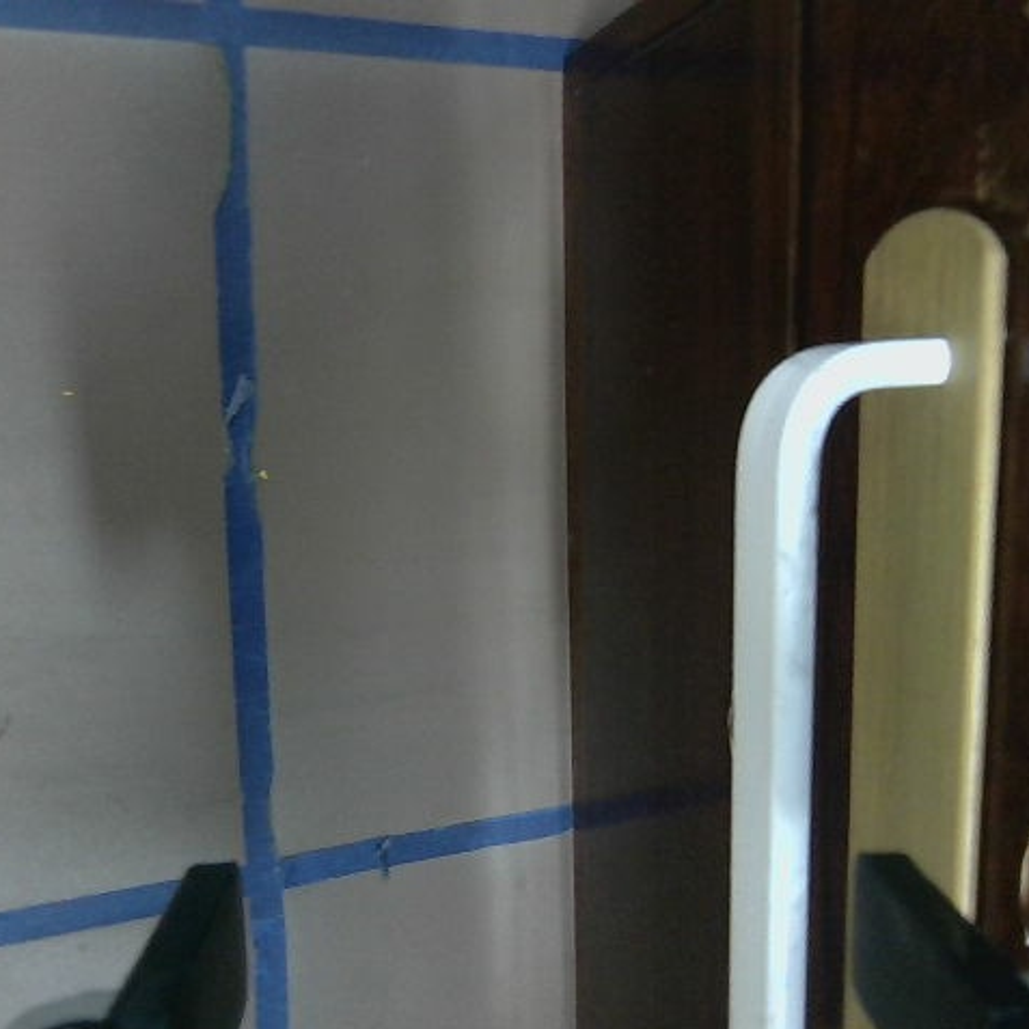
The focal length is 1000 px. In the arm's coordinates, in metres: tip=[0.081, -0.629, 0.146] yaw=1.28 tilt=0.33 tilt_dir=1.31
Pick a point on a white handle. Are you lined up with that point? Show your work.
White handle: pixel (810, 387)
Spot straight below the gripper: (347, 665)
Gap right in the image ≈ 0.044 m
Gap up in the image ≈ 0.078 m
Image right, in the arm's axes = (cos(yaw), sin(yaw)) = (cos(1.28), sin(1.28)) = (0.287, 0.958)
Image up, in the arm's axes = (-sin(yaw), cos(yaw)) = (-0.958, 0.287)
Move = gap right × image right + gap up × image up = 0.044 × (0.287, 0.958) + 0.078 × (-0.958, 0.287) = (-0.062, 0.065) m
Goal = tip + move = (0.081, -0.629) + (-0.062, 0.065) = (0.019, -0.564) m
Distance to move = √((-0.062)² + 0.065²) = 0.090 m
Lined up (within 0.02 m)? 0.090 ≥ 0.02, so no
